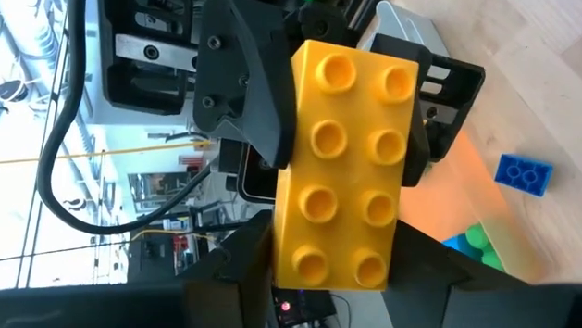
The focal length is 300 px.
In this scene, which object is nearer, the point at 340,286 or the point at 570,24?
the point at 340,286

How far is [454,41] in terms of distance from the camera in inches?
15.54

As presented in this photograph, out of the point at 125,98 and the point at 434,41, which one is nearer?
the point at 125,98

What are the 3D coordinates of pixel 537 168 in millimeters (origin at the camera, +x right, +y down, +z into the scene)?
(246, 4, 293)

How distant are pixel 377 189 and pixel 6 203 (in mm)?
4286

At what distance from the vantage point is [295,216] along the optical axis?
77mm

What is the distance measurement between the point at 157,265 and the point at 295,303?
139.4 centimetres

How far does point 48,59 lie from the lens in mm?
3363

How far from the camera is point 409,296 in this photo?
7.4 cm

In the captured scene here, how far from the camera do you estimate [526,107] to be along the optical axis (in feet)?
1.045

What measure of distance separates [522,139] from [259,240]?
361mm

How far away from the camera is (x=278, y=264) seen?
80 millimetres

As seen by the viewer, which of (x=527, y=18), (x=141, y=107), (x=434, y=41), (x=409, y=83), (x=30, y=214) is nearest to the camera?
(x=409, y=83)

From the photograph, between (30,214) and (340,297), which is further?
(30,214)

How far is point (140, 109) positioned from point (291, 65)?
91 millimetres

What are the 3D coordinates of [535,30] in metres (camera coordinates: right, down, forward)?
(0.256, -0.140, 0.309)

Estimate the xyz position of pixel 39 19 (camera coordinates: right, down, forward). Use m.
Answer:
(-2.622, -1.500, 3.138)

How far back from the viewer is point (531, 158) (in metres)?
0.315

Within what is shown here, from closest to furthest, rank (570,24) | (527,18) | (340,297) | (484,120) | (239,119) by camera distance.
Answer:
(239,119) < (570,24) < (527,18) < (484,120) < (340,297)

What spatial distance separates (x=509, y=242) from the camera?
0.994 feet

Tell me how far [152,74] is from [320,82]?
10.6 cm

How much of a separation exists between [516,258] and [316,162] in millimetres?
323

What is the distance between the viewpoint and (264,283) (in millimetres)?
79
